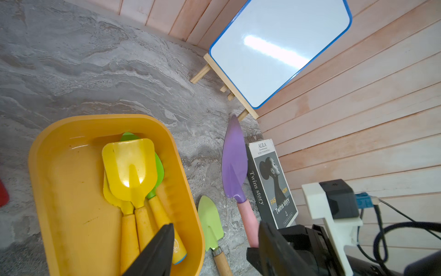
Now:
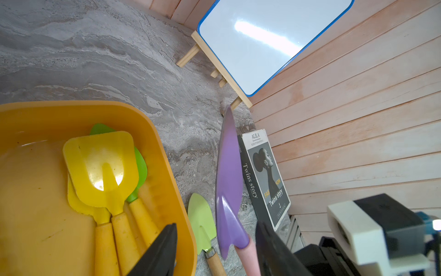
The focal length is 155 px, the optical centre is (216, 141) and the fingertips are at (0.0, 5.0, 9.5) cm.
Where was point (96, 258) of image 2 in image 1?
[122, 242]
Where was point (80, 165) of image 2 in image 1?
[113, 165]
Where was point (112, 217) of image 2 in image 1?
[135, 209]
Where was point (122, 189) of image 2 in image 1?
[143, 187]
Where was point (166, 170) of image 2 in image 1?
[180, 172]
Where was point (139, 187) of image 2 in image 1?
[157, 186]
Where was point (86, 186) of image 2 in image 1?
[116, 182]
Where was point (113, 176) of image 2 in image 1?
[137, 175]
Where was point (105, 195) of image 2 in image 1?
[130, 190]
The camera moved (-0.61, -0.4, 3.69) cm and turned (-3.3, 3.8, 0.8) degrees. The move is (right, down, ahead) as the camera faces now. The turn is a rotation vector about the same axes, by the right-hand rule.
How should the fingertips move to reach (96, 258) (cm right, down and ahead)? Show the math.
Same point in image 1: (122, 242)
Lens distortion: small
Corrected for the turn = (122, 242) rotated by (3.3, -3.8, -0.8) degrees = (112, 235)
Parallax in y = 235 - 258 = -23 px
Pixels from centre = 235 - 141 = 94 px
Depth = (focal length × move down - pixels from centre × move ahead) / parallax = (155 × (-0.4) - 94 × 3.69) / (-23) = (-62 - 346.86) / (-23) = -408.86 / (-23) = 17.8 cm
Right of the camera ≈ -13.8 cm
Down from the camera ≈ 12.7 cm
From the fingertips = (right, down, depth) - fingertips = (-13.8, 12.7, 17.8) - (0.0, 5.0, 9.5) = (-13.8, 7.7, 8.3) cm
Between the fingers? no
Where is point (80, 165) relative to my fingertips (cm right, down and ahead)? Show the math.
Same point in image 1: (113, 165)
Lens distortion: small
Corrected for the turn = (113, 165) rotated by (3.3, -3.8, -0.8) degrees = (99, 158)
Parallax in x = 99 - 80 = 19 px
Pixels from centre = 99 - 216 = -117 px
Depth = (focal length × move right - pixels from centre × move ahead) / parallax = (155 × (-0.61) - (-117) × 3.69) / 19 = (-94.55 - (-431.73)) / 19 = 337.18 / 19 = 17.7 cm
Right of the camera = (x - centre x) × depth / focal length = (80 - 216) × 17.7 / 155 = -15.5 cm
Down from the camera = (y - centre y) × depth / focal length = (165 - 141) × 17.7 / 155 = 2.7 cm
From the fingertips = (right, down, depth) - fingertips = (-15.5, 2.7, 17.7) - (0.0, 5.0, 9.5) = (-15.5, -2.3, 8.2) cm
Between the fingers? no
